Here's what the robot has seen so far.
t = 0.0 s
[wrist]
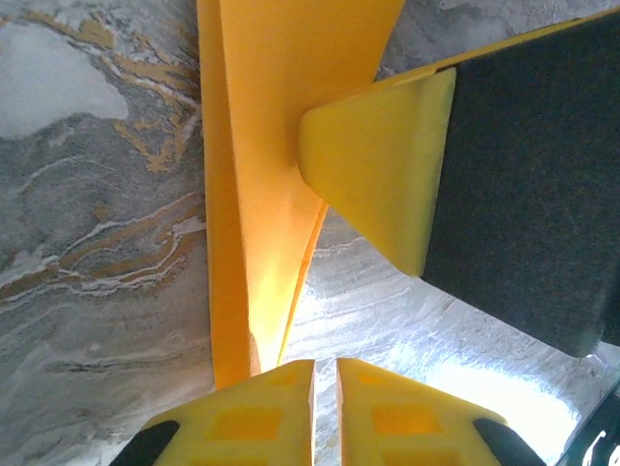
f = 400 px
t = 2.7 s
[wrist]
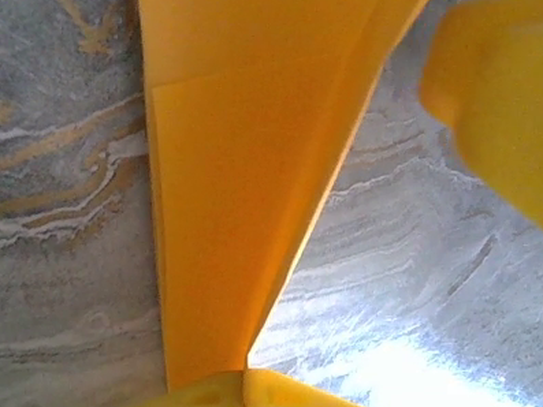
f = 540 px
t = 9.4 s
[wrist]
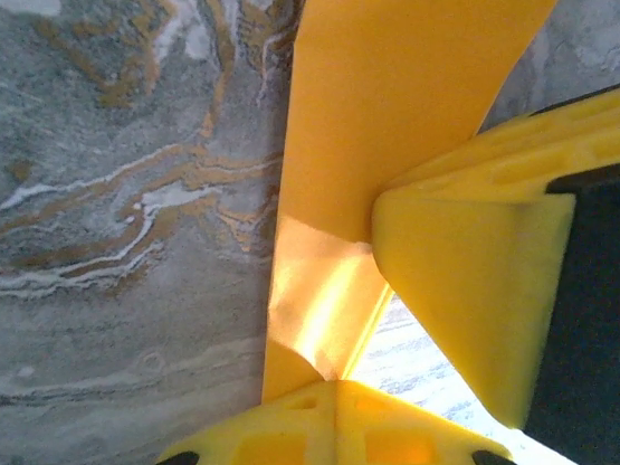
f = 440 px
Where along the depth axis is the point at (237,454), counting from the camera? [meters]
0.065 metres
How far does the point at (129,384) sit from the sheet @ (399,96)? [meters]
0.066 metres
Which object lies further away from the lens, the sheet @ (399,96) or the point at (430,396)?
The point at (430,396)
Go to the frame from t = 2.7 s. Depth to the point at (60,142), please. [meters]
0.068 metres
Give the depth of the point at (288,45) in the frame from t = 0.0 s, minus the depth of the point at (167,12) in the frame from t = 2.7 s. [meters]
0.021 metres
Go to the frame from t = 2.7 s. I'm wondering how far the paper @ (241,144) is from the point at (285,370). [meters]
0.055 metres
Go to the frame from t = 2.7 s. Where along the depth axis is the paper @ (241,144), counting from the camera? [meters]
0.083 metres
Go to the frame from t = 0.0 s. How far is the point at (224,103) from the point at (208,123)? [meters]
0.006 metres
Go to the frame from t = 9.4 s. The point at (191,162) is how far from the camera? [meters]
0.066 metres
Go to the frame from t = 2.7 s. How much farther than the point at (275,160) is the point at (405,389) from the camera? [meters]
0.066 metres
